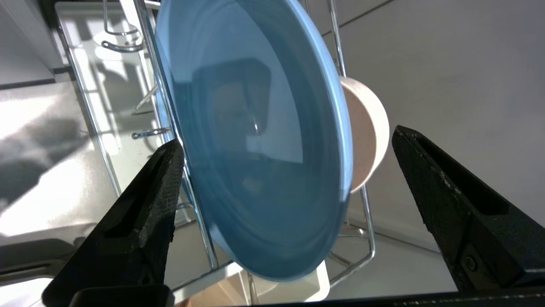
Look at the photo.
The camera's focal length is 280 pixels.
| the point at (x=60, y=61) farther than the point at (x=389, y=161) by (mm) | 138 |
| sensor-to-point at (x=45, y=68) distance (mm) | 479 |
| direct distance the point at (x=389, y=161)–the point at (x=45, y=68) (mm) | 586 |
